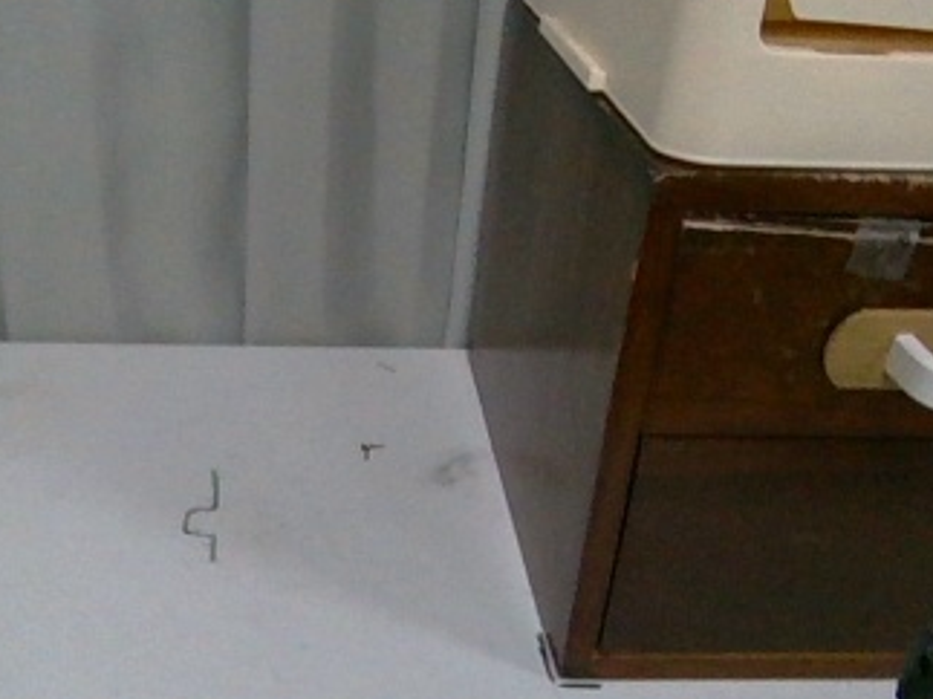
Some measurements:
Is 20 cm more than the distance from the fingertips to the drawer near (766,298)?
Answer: No.
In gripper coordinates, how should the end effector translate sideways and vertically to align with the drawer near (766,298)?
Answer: Right by 14.3 cm, down by 9.2 cm.
